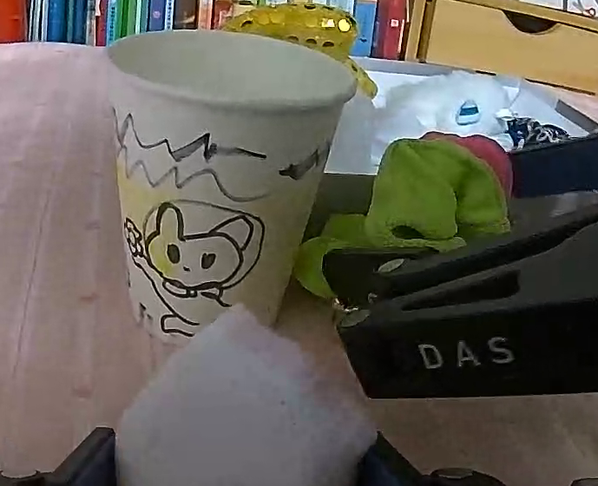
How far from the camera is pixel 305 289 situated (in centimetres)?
24.2

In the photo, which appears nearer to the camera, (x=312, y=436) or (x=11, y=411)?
(x=312, y=436)

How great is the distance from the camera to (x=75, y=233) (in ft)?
0.84

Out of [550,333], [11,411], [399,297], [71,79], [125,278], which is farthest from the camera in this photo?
[71,79]

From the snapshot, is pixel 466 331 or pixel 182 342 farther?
pixel 182 342

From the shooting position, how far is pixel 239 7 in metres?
0.60

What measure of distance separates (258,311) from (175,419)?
0.283 ft

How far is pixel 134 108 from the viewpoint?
0.17 m

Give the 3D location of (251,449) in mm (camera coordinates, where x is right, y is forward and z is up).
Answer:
(-9, 118, -39)

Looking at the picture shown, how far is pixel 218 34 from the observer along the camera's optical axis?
0.21m

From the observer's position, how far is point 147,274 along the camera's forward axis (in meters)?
0.20

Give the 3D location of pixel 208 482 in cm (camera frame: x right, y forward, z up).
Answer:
(-1.7, 11.6, -4.5)

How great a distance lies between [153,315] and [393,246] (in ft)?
0.26

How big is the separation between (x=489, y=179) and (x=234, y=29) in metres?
0.15

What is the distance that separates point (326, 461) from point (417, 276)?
0.152 ft

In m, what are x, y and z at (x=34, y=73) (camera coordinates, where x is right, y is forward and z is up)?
(-0.197, 0.451, 0.132)

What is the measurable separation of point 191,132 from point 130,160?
1.00 inches

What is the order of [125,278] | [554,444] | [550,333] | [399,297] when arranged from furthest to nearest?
[125,278] > [554,444] > [399,297] > [550,333]

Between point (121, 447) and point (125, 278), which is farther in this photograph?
point (125, 278)

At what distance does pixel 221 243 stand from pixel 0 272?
0.326ft

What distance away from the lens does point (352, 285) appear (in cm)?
18.5

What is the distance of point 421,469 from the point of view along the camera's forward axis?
0.17 meters

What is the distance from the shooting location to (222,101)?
156 millimetres
